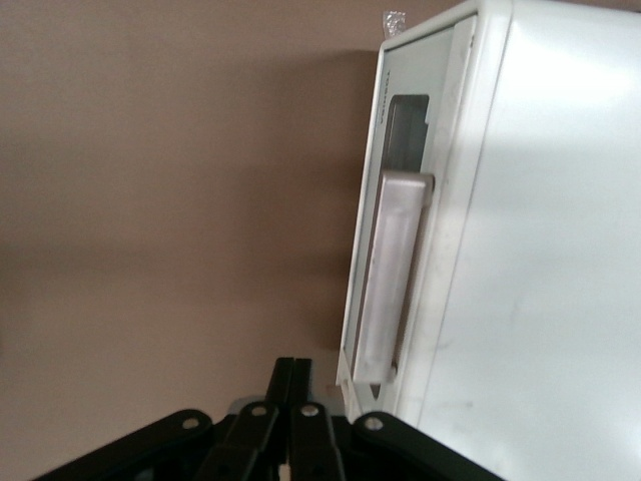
Locate a handle with one point.
Answer:
[393, 271]
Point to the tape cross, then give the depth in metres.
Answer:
I can't answer that: there isn't a tape cross in the photo.
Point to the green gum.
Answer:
I can't find the green gum in this picture.
